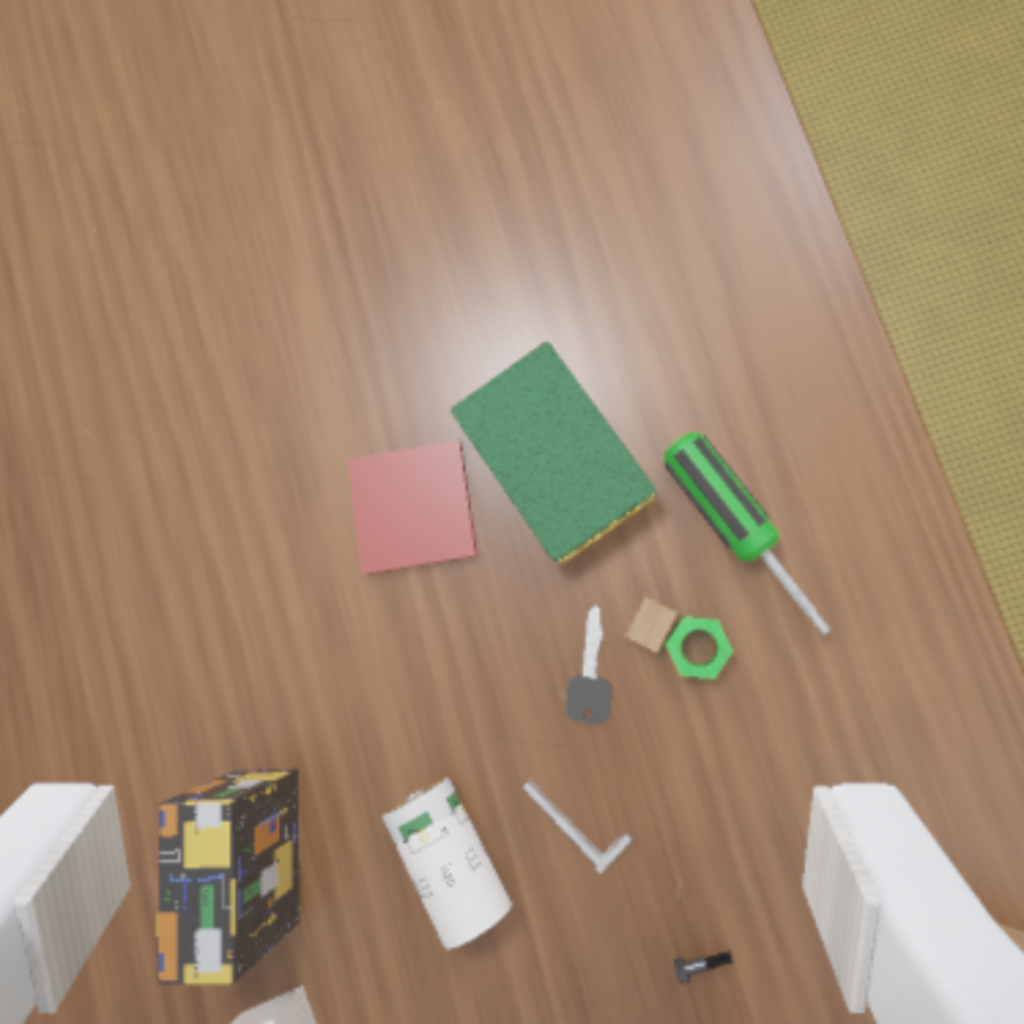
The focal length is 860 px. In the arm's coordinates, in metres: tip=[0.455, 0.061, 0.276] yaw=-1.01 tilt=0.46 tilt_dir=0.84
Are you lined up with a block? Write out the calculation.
Block: pixel (650, 625)
Where the gripper would land: (602, 660)
Offset right in the image ≈ 0.022 m
Offset up in the image ≈ 0.017 m
Image right, in the arm's axes = (cos(yaw), sin(yaw)) = (cos(-1.01), sin(-1.01)) = (0.532, -0.847)
Image up, in the arm's axes = (-sin(yaw), cos(yaw)) = (0.847, 0.532)
Move = offset right × image right + offset up × image up = 0.022 × (0.532, -0.847) + 0.017 × (0.847, 0.532) = (0.026, -0.010) m
Goal = tip + move = (0.455, 0.061) + (0.026, -0.010) = (0.481, 0.051) m
Distance to move = √(0.026² + (-0.010)²) = 0.028 m
Lined up (within 0.02 m)? 0.028 ≥ 0.02, so no
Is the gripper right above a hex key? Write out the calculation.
Hex key: pixel (576, 833)
Where the gripper would land: (602, 660)
Offset right in the image ≈ -0.012 m
Offset up in the image ≈ -0.077 m
Image right, in the arm's axes = (cos(yaw), sin(yaw)) = (cos(-1.01), sin(-1.01)) = (0.532, -0.847)
Image up, in the arm's axes = (-sin(yaw), cos(yaw)) = (0.847, 0.532)
Move = offset right × image right + offset up × image up = -0.012 × (0.532, -0.847) + (-0.077) × (0.847, 0.532) = (-0.072, -0.031) m
Goal = tip + move = (0.455, 0.061) + (-0.072, -0.031) = (0.383, 0.030) m
Distance to move = √((-0.072)² + (-0.031)²) = 0.078 m
Lined up (within 0.02 m)? 0.078 ≥ 0.02, so no
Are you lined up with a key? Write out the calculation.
Key: pixel (590, 683)
Where the gripper would land: (602, 660)
Offset right in the image ≈ -0.006 m
Offset up in the image ≈ -0.011 m
Image right, in the arm's axes = (cos(yaw), sin(yaw)) = (cos(-1.01), sin(-1.01)) = (0.532, -0.847)
Image up, in the arm's axes = (-sin(yaw), cos(yaw)) = (0.847, 0.532)
Move = offset right × image right + offset up × image up = -0.006 × (0.532, -0.847) + (-0.011) × (0.847, 0.532) = (-0.013, -0.001) m
Goal = tip + move = (0.455, 0.061) + (-0.013, -0.001) = (0.442, 0.060) m
Distance to move = √((-0.013)² + (-0.001)²) = 0.013 m
Lined up (within 0.02 m)? 0.013 < 0.02, so yes
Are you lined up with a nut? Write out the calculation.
Nut: pixel (713, 663)
Where the gripper would land: (602, 660)
Offset right in the image ≈ 0.050 m
Offset up in the image ≈ 0.001 m
Image right, in the arm's axes = (cos(yaw), sin(yaw)) = (cos(-1.01), sin(-1.01)) = (0.532, -0.847)
Image up, in the arm's axes = (-sin(yaw), cos(yaw)) = (0.847, 0.532)
Move = offset right × image right + offset up × image up = 0.050 × (0.532, -0.847) + 0.001 × (0.847, 0.532) = (0.027, -0.042) m
Goal = tip + move = (0.455, 0.061) + (0.027, -0.042) = (0.482, 0.019) m
Distance to move = √(0.027² + (-0.042)²) = 0.050 m
Lined up (within 0.02 m)? 0.050 ≥ 0.02, so no
